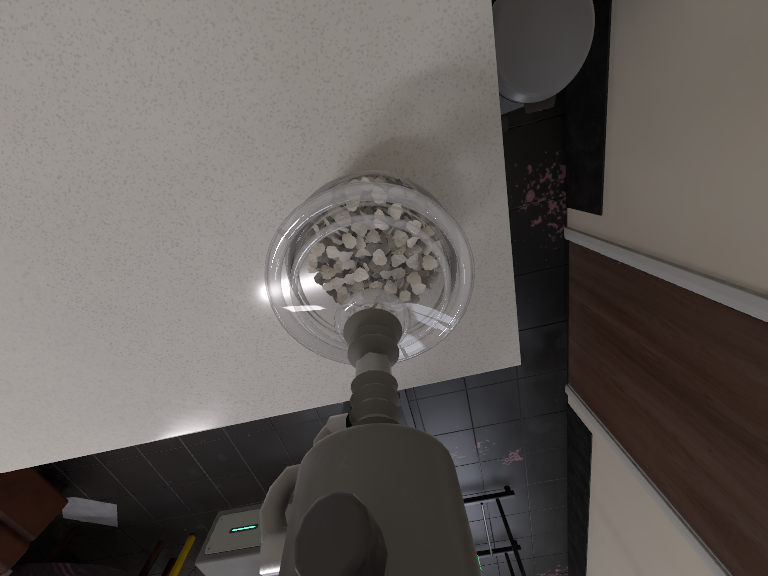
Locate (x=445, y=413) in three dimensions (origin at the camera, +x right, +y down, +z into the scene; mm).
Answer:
(336, 685, 1595)

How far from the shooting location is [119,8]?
0.693ft

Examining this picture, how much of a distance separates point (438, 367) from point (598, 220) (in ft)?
3.289

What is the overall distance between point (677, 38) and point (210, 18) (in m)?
0.932

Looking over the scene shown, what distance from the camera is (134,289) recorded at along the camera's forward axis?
298 mm

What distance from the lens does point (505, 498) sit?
180.1cm

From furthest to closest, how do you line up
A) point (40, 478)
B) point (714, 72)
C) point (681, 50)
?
point (40, 478) > point (681, 50) > point (714, 72)

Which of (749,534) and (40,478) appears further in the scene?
(40,478)

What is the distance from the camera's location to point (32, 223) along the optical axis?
27.0 centimetres

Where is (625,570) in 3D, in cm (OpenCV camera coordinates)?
(115.1, 134.6, 139.4)

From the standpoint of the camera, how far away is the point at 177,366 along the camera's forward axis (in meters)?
0.337

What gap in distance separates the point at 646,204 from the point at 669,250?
5.47 inches

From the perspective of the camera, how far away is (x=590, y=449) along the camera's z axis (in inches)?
56.68

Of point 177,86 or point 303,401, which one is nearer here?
point 177,86

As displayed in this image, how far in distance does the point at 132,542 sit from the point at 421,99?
10.377ft

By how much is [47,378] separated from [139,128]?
0.320m

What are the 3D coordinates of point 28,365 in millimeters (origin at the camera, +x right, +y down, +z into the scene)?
(-405, 88, 333)

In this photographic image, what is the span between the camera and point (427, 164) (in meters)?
0.256

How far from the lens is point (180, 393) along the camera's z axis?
13.88 inches

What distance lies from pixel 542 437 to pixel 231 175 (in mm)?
2009

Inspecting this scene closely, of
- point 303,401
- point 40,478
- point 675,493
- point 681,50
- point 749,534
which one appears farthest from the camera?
point 40,478

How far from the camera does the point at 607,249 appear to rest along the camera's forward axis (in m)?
0.978
